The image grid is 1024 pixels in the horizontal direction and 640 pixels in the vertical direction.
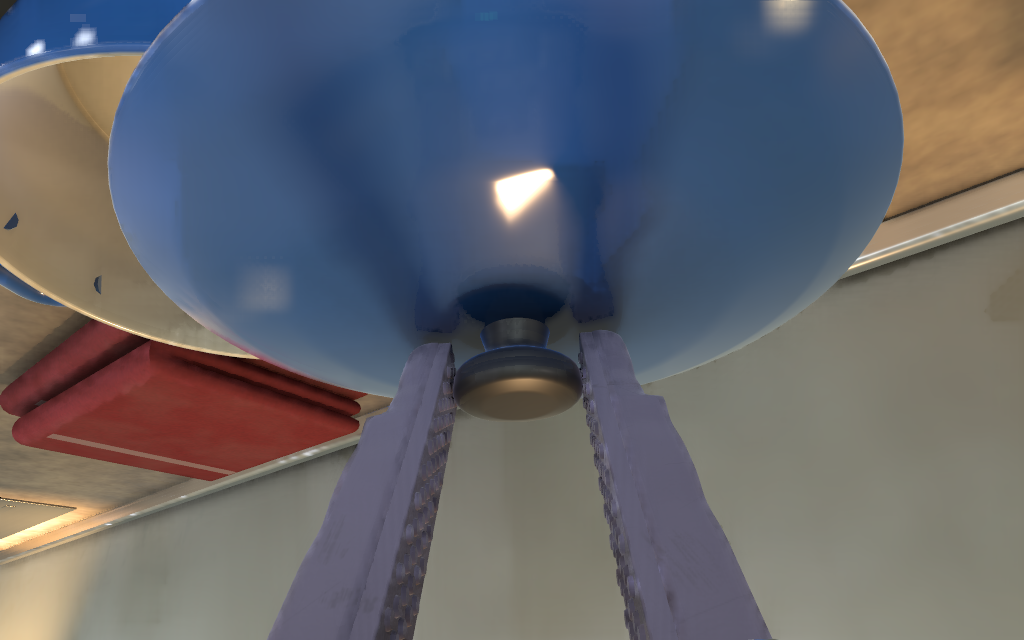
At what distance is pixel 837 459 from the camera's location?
38.8 centimetres

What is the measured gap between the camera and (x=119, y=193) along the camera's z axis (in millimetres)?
137

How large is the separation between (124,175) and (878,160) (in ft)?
0.53

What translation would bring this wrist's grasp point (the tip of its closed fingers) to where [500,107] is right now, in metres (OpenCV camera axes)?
(-0.004, -0.050, -0.058)

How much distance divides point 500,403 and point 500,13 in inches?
3.47

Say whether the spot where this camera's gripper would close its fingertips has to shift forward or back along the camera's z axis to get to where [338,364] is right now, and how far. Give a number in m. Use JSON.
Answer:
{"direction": "forward", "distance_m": 0.022}

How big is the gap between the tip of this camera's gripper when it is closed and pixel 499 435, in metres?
0.40

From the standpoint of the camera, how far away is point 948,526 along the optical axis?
1.123 feet

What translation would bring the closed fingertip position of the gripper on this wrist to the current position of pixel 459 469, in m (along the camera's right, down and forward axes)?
(-0.050, 0.125, 0.406)

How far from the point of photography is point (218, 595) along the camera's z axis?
0.73 meters

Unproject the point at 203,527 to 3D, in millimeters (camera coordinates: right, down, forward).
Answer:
(-398, 267, 803)

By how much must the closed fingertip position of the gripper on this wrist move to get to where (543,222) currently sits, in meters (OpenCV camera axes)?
(0.005, -0.032, -0.038)

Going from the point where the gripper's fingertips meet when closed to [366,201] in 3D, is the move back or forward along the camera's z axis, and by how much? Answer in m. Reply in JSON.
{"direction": "back", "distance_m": 0.043}

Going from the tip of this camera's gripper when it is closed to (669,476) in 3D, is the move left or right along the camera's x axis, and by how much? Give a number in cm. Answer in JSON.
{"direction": "right", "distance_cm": 2.4}

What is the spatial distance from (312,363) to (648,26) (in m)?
0.14

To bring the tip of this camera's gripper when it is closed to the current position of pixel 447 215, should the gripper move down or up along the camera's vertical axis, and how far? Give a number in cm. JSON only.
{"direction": "up", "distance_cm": 3.4}

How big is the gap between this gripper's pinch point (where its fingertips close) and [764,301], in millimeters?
72

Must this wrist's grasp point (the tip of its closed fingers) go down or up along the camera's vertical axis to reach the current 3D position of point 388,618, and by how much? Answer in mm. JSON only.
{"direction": "down", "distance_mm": 27}

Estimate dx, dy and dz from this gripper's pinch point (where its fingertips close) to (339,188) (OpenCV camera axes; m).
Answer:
(-0.036, -0.038, -0.045)

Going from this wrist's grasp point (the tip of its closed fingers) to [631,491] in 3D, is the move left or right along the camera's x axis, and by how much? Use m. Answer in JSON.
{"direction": "right", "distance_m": 0.018}
